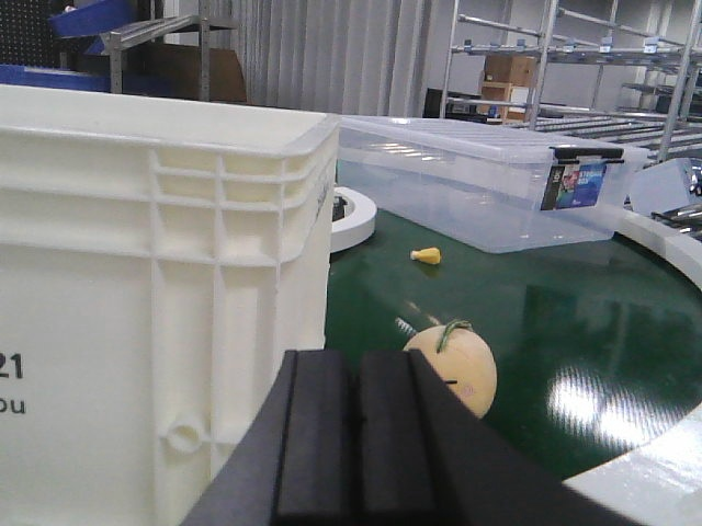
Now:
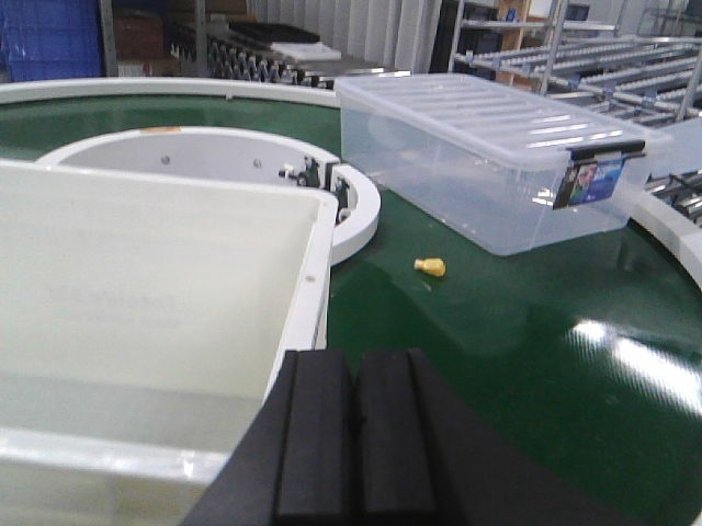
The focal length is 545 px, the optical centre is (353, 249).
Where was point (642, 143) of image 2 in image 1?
[620, 150]
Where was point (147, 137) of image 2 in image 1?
hidden
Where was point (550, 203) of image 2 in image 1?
[538, 201]
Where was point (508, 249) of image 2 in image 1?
[501, 248]
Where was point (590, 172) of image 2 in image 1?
[574, 175]
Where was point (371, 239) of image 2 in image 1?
[368, 238]
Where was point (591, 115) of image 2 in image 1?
[571, 140]
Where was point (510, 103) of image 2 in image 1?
[497, 134]
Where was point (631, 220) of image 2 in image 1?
[616, 234]
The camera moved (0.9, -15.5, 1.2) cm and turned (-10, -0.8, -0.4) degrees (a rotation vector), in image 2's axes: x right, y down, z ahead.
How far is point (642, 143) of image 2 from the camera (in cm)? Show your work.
In image 1: (620, 150)
Lens distortion: small
With the camera's turn undone = (620, 150) rotated by (10, 0.8, 0.4) degrees = (644, 48)
Shift in y = 48 - 143 = -95 px
Pixels from centre = 48 - 249 = -201 px
Depth = (focal length * move down - pixels from centre * move ahead) / shift = (545 * (-15.5) - (-201) * 1.2) / (-95) = (-8447.5 - (-241.2)) / (-95) = -8206.3 / (-95) = 86.4 cm
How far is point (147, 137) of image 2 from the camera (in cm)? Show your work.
In image 1: hidden, so can't triangulate
Estimated depth ~ 113.8 cm
